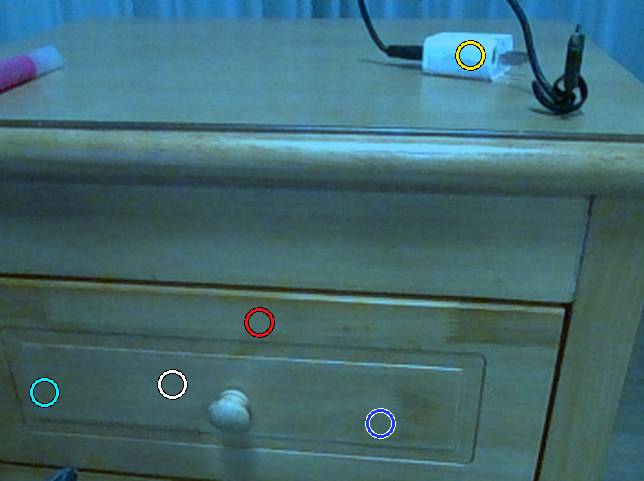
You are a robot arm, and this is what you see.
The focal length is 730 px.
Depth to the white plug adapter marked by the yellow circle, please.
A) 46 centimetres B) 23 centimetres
A

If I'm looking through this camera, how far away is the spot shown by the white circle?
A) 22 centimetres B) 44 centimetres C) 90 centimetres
B

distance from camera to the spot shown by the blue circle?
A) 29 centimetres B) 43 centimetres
B

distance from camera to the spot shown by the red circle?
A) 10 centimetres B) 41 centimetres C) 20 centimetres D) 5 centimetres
B

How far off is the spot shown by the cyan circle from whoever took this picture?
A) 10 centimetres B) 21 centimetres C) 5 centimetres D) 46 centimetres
D

